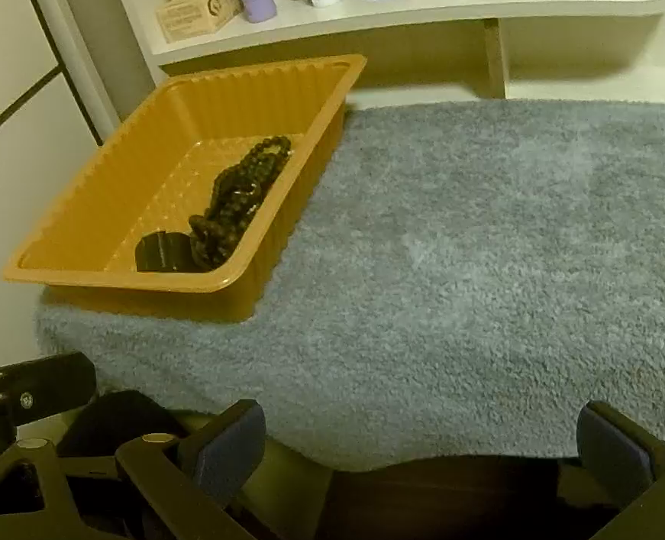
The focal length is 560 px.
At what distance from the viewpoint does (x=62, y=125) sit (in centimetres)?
63.8

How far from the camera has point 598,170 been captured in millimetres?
371

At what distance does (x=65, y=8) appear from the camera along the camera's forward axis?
0.58 m

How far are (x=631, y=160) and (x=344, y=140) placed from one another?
237mm

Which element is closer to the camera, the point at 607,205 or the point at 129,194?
the point at 607,205

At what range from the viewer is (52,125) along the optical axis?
622 millimetres

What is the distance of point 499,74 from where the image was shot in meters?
0.45

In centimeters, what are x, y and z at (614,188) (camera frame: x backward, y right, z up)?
(-35.5, 19.3, 5.7)

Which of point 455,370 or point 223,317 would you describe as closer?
point 455,370

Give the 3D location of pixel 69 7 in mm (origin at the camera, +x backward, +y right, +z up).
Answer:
(-588, -332, 313)

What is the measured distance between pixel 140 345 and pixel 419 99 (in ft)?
1.09

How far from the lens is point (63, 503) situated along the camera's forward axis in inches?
2.69

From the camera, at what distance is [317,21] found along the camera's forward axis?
46.6 centimetres

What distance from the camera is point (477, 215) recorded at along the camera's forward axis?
0.37 m

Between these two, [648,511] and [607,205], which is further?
[607,205]

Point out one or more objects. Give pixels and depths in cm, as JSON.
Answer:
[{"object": "tray", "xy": [117, 216], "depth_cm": 46.4}, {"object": "beads", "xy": [239, 194], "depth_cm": 42.5}]

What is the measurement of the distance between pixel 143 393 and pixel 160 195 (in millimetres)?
181

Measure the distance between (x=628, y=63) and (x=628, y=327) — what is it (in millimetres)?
340
